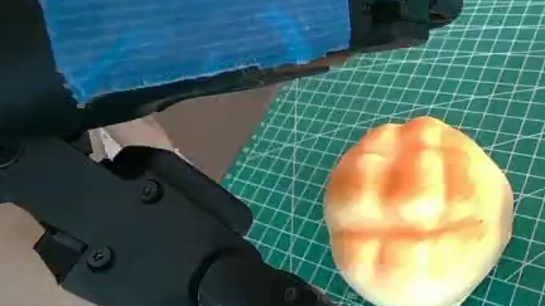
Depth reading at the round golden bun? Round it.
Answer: 7 inches
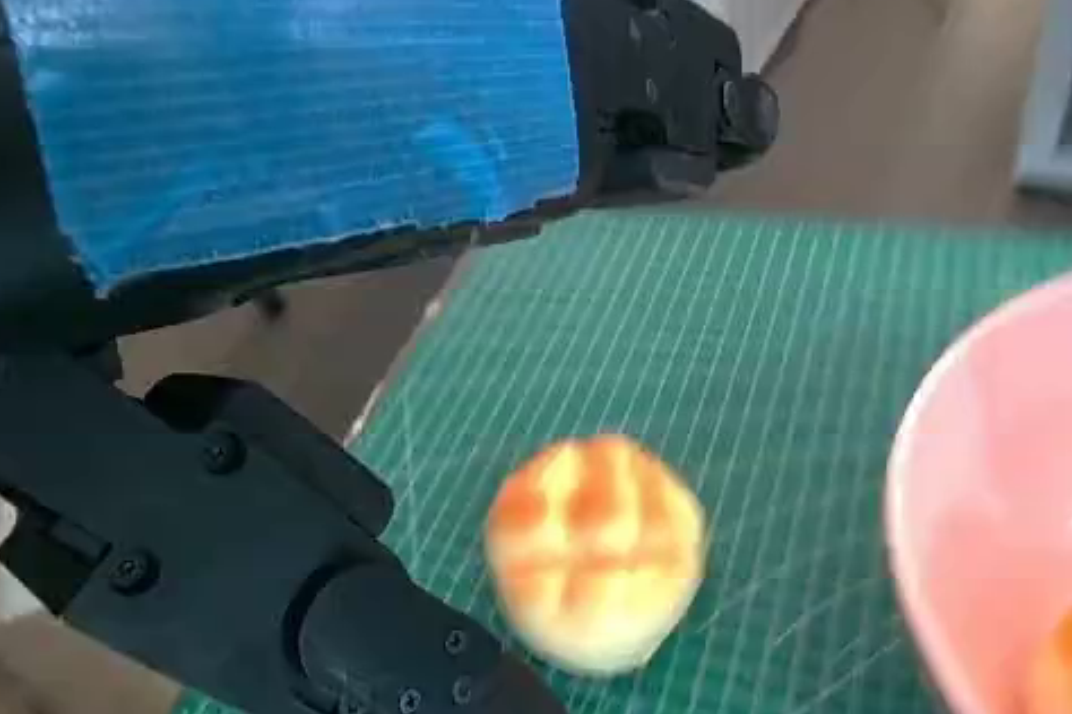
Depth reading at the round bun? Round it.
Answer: 11 inches
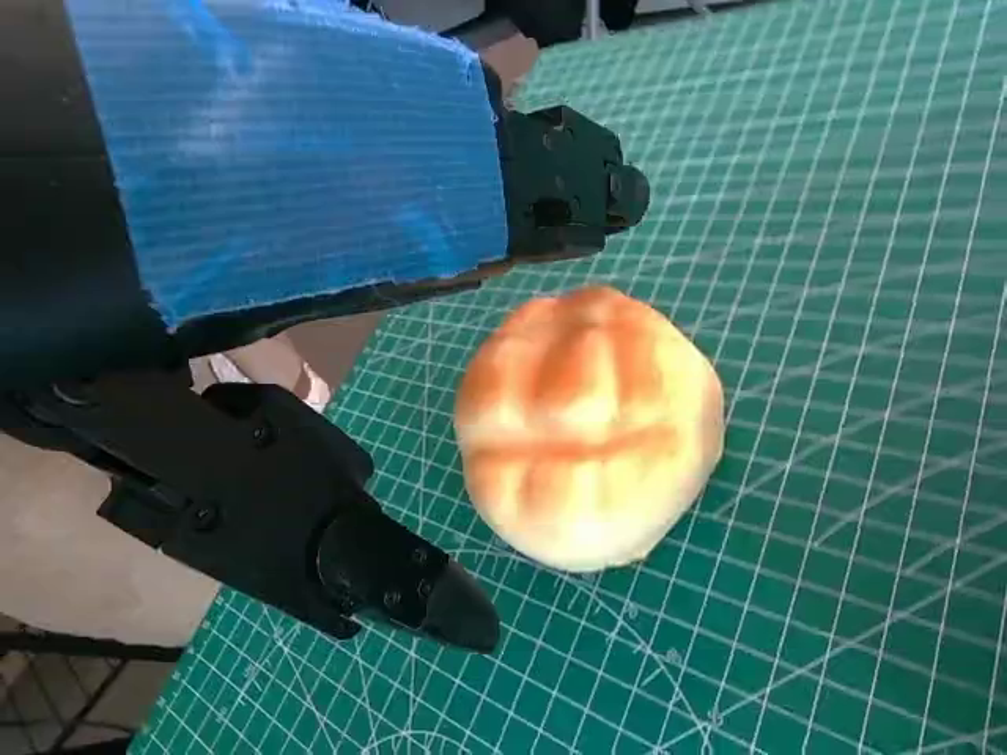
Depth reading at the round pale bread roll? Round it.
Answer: 6 inches
